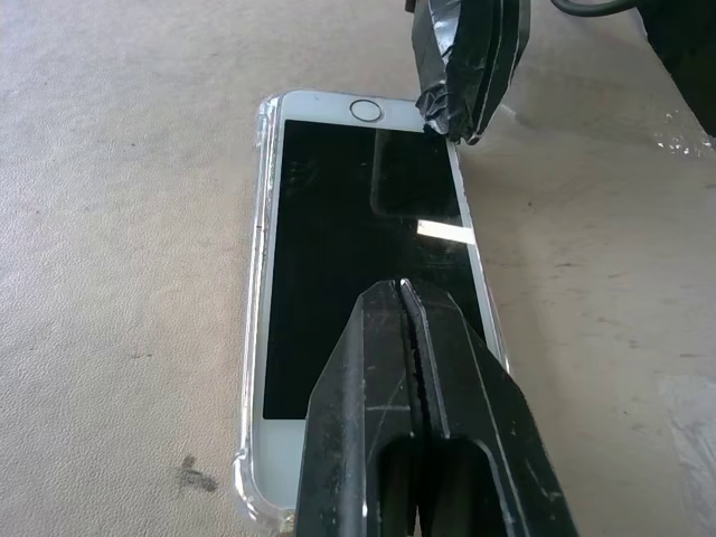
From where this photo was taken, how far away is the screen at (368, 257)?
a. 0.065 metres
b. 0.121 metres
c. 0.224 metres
b
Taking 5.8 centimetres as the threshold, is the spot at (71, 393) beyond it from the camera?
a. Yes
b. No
a
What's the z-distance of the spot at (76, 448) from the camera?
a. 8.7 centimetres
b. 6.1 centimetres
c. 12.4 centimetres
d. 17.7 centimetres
a
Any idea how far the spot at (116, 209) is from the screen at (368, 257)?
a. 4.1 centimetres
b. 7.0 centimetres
b
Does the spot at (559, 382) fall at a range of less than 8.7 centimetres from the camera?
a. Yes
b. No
b
